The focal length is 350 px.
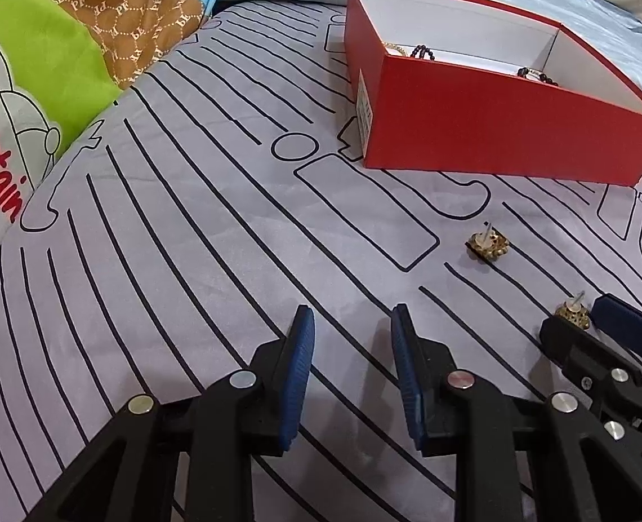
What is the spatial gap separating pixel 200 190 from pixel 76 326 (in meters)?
0.090

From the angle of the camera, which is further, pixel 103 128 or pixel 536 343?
pixel 103 128

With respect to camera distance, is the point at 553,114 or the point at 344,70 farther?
the point at 344,70

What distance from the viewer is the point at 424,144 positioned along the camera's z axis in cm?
16.3

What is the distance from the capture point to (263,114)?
0.199m

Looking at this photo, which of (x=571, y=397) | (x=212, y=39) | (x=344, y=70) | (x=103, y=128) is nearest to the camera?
(x=571, y=397)

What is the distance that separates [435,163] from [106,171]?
188 millimetres

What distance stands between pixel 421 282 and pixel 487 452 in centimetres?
9.5

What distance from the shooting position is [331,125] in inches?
7.73

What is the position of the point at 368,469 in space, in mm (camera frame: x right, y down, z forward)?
(15, 73, 104)

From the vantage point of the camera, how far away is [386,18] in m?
0.250

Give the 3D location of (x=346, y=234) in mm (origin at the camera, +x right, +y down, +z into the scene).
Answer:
(11, -12, 154)

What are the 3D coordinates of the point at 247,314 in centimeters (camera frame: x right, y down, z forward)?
(-2.9, 2.1, 13.3)

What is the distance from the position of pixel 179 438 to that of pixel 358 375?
0.071 meters

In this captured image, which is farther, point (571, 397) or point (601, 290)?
point (601, 290)

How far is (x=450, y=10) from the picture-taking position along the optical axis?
23.9 cm

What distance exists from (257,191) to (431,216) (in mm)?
86

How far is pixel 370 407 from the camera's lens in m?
0.116

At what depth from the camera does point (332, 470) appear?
10.4 centimetres

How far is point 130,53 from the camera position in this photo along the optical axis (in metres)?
0.286

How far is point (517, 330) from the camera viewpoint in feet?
0.432

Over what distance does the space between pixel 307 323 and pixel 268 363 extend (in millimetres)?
26

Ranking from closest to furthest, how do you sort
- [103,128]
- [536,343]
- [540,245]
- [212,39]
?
[536,343] < [540,245] < [103,128] < [212,39]
